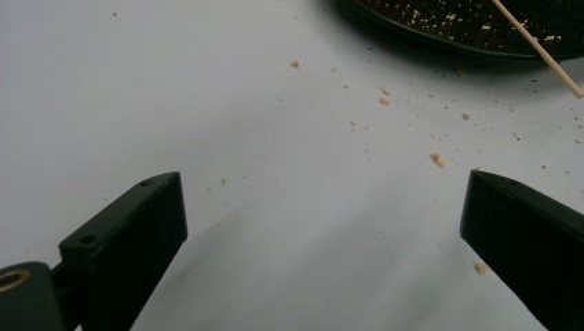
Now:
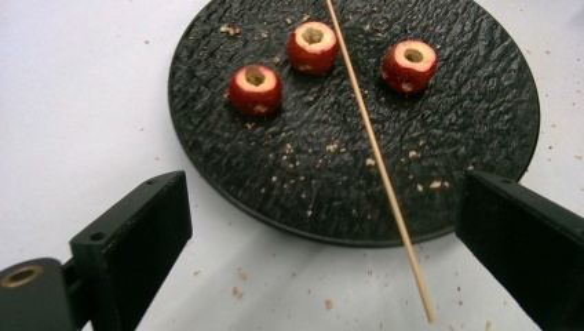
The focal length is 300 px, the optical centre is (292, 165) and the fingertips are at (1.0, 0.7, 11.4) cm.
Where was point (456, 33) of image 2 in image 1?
out of view
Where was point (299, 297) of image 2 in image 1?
[438, 110]
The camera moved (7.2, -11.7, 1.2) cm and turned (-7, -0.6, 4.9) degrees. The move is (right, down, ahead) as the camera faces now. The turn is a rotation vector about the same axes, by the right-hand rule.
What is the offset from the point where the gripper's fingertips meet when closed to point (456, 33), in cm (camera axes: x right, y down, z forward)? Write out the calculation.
In image 1: out of view, so can't triangulate
Depth ≈ 19.5 cm
Right of the camera ≈ 10.8 cm
Down from the camera ≈ -8.7 cm
From the fingertips = (right, down, depth) − fingertips = (10.8, -8.7, 19.5) − (1.0, 0.7, 11.4) = (9.8, -9.4, 8.1) cm
Between the fingers? no
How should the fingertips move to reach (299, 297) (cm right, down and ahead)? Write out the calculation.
In image 1: (438, 110)
Lens distortion: small
With the camera's turn undone = (438, 110) rotated by (7, 0.6, -4.9) degrees = (440, 58)
Shift in y = 58 − 297 = -239 px
Pixels from centre = 58 − 165 = -107 px
Depth = (focal length × move down − pixels from centre × move ahead) ÷ shift = (300 × (-11.7) − (-107) × 1.2) ÷ (-239) = (-3510 − (-128.4)) ÷ (-239) = -3381.6 ÷ (-239) = 14.1 cm
Right of the camera = (x − centre x) × depth ÷ focal length = (299 − 292) × 14.1 ÷ 300 = 0.3 cm
Down from the camera = (y − centre y) × depth ÷ focal length = (297 − 165) × 14.1 ÷ 300 = 6.2 cm
From the fingertips = (right, down, depth) − fingertips = (0.3, 6.2, 14.1) − (1.0, 0.7, 11.4) = (-0.7, 5.5, 2.7) cm
Between the fingers? no
